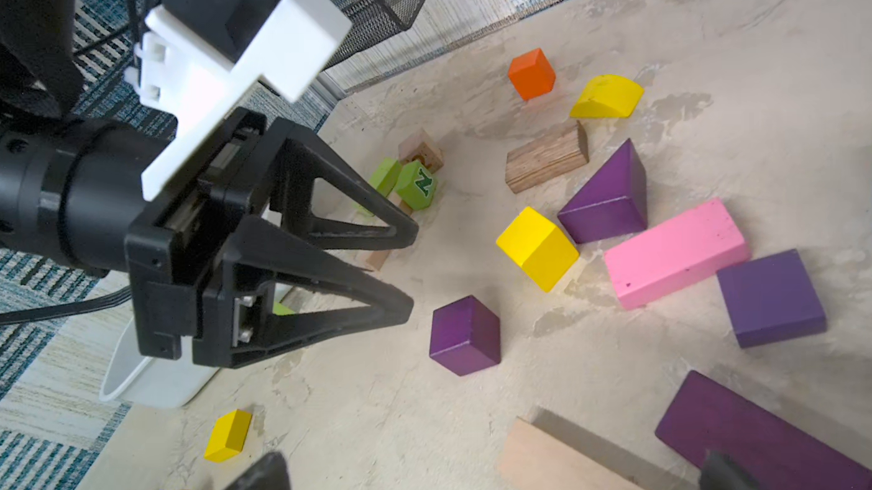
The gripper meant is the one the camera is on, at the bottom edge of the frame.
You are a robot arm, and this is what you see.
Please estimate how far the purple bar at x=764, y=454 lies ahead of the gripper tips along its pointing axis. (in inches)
Around 1.4 inches.

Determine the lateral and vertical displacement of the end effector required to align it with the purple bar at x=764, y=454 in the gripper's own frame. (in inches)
Right 3.5 inches, down 1.4 inches.

